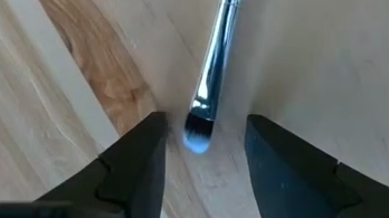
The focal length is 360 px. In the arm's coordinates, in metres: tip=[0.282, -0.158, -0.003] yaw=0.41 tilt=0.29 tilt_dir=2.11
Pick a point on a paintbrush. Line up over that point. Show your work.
Paintbrush: at (222, 37)
Going straight down, the gripper lands at: (210, 136)
Error right in the picture ≈ 0.003 m
Error up in the picture ≈ 0.029 m
Picture right, in the arm's axes = (cos(yaw), sin(yaw)) = (cos(0.41), sin(0.41)) = (0.917, 0.399)
Picture up, in the arm's axes = (-sin(yaw), cos(yaw)) = (-0.399, 0.917)
Move = error right × picture right + error up × picture up = 0.003 × (0.917, 0.399) + 0.029 × (-0.399, 0.917) = (-0.009, 0.028) m
Target = tip + move = (0.282, -0.158) + (-0.009, 0.028) = (0.273, -0.130) m
Distance to move = √((-0.009)² + 0.028²) = 0.029 m
Lined up to begin with (within 0.02 m)? 0.029 ≥ 0.02, so no
